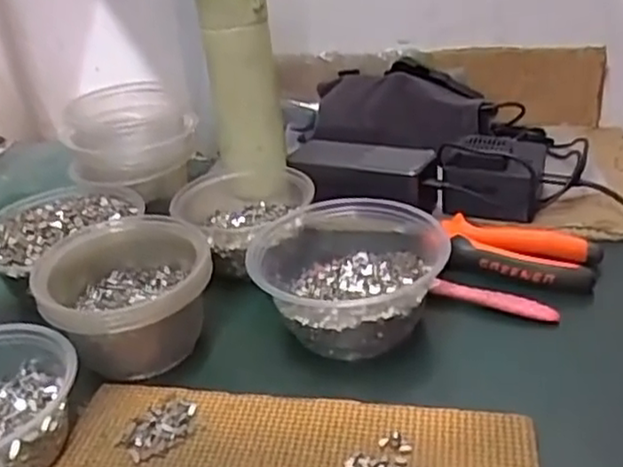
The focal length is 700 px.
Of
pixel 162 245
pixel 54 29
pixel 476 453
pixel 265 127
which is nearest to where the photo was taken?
pixel 476 453

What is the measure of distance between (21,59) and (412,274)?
637 millimetres

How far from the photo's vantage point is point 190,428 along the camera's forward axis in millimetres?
415

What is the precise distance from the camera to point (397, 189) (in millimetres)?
588

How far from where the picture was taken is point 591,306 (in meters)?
0.513

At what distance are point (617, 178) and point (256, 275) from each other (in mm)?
381

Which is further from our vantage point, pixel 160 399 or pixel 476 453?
pixel 160 399

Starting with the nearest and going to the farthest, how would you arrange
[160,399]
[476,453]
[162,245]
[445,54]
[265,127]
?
[476,453] < [160,399] < [162,245] < [265,127] < [445,54]

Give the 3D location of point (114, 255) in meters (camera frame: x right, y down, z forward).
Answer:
(-0.143, 0.016, 0.505)

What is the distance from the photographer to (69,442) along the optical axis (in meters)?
0.418

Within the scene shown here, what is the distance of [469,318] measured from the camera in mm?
508

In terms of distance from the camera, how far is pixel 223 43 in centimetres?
57.8

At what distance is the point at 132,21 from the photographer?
0.793m

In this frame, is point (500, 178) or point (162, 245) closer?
point (162, 245)

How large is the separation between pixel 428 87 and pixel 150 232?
13.18 inches

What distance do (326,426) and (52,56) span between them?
65.8cm

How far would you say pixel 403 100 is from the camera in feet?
2.264

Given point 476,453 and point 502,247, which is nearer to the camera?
point 476,453

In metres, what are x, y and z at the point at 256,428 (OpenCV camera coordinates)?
(-0.032, 0.114, 0.412)

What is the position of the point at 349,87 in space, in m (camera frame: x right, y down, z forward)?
(0.039, -0.151, 0.724)

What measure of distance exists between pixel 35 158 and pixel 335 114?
36.8cm

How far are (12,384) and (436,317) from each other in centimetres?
28.9

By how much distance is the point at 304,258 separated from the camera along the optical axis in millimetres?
547
